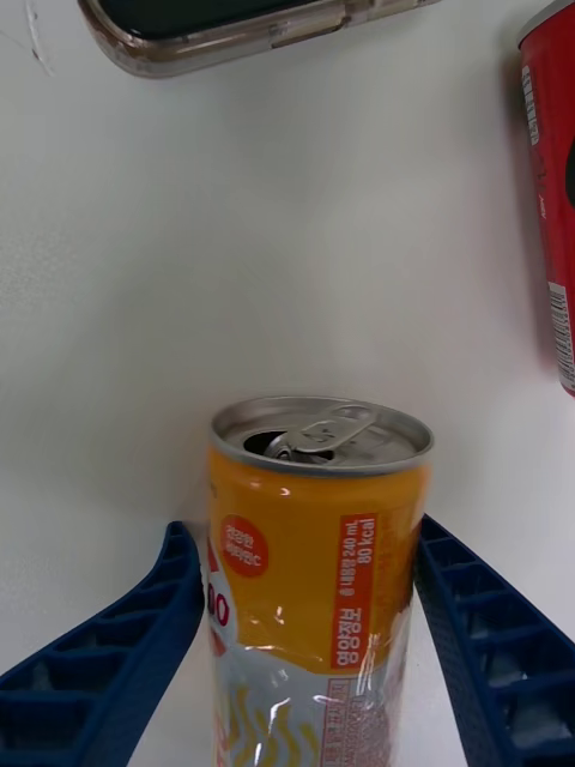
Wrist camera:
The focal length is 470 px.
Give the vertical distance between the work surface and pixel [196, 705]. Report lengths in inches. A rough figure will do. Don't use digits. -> Zero inches.
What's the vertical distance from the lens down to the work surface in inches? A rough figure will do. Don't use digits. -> Five inches.
